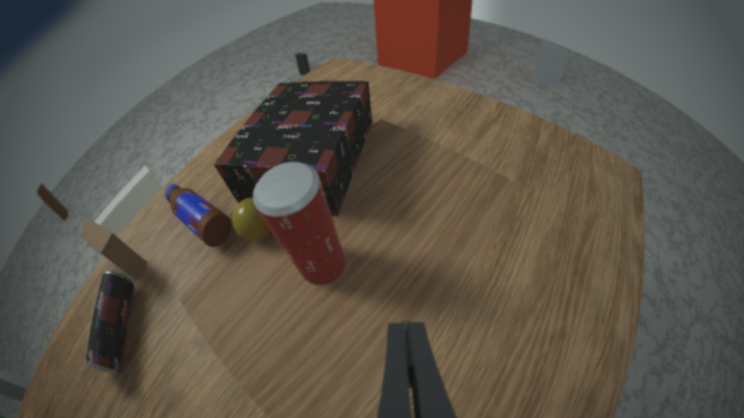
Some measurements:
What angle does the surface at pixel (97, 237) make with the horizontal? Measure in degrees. 0°.
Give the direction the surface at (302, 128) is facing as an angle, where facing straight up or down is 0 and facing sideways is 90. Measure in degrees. 0°.
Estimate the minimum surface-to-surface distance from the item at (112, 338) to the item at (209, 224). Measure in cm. 11.5 centimeters.
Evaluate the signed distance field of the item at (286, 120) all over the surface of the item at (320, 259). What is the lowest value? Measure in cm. 3.9 centimeters.
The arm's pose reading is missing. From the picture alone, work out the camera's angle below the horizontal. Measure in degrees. 53°.
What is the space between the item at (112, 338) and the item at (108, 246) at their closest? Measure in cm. 0.8 centimeters.
